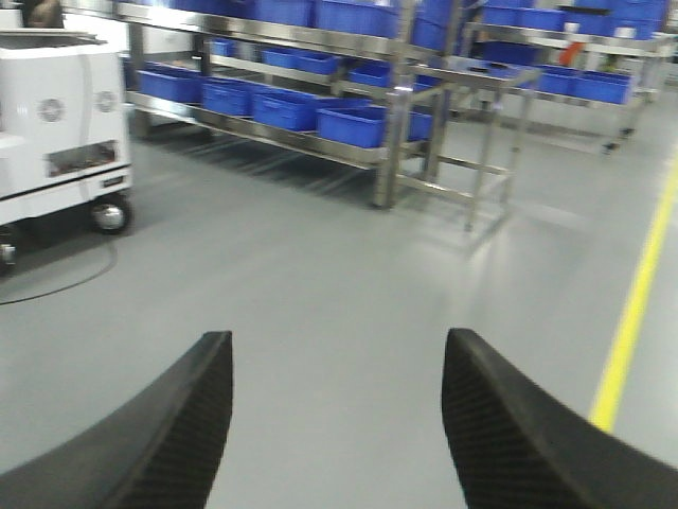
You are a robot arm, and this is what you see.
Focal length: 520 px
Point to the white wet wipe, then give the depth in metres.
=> White wet wipe not found.
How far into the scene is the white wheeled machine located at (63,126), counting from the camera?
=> Around 1.82 meters.
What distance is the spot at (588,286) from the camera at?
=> Around 2.29 meters.
